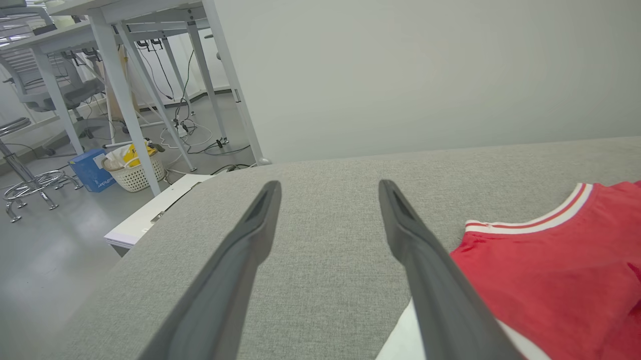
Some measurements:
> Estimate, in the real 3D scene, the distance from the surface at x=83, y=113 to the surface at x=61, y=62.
Close to 89.6 cm.
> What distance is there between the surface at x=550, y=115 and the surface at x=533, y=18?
~22.5 cm
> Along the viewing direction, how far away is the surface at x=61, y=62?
I'd say 164.4 cm.
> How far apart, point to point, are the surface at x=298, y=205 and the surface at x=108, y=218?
I get 123.6 cm.
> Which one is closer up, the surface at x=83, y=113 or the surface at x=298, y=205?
The closer one is the surface at x=298, y=205.
